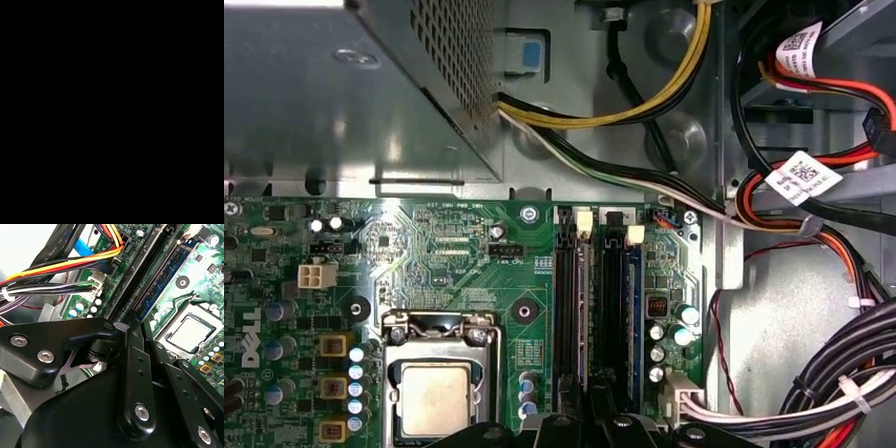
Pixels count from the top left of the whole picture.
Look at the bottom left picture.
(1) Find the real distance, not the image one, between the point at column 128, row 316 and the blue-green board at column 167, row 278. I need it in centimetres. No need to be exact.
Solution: Just about 5 centimetres.
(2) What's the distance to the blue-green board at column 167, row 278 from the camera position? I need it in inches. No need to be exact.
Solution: The camera is 6 inches from the blue-green board at column 167, row 278.
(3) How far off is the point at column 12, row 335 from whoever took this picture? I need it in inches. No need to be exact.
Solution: The point at column 12, row 335 sits about 3 inches away.
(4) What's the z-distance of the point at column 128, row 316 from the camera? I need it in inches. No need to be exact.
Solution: Approximately 6 inches.
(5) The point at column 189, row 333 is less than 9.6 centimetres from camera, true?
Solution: no
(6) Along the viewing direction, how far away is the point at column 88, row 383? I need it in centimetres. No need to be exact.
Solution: Approximately 8 centimetres.
